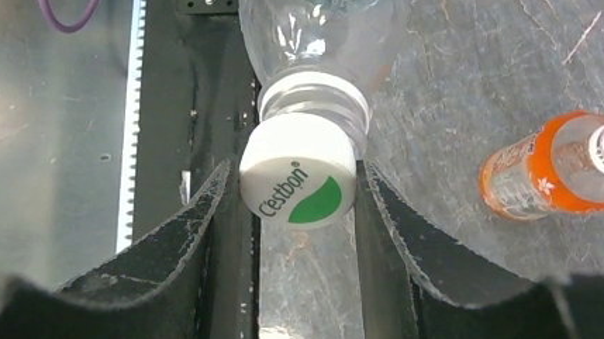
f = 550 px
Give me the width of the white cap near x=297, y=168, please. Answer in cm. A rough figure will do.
I'd put it at 3 cm.

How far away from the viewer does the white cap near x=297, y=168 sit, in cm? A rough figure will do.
Around 13 cm.

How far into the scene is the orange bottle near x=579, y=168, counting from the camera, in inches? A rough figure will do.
12 in, roughly.

